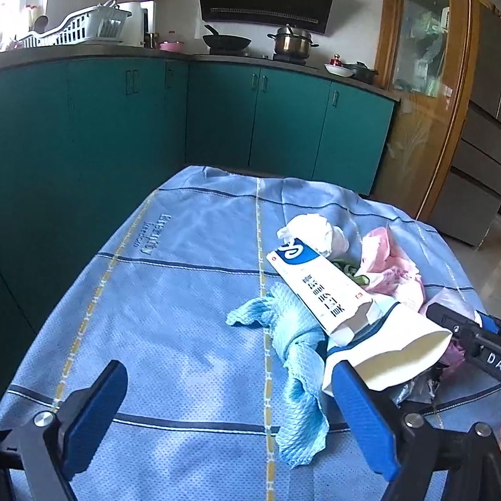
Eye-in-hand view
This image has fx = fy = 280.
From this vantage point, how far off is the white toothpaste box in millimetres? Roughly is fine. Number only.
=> 186
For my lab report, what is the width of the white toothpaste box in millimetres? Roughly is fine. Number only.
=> 38
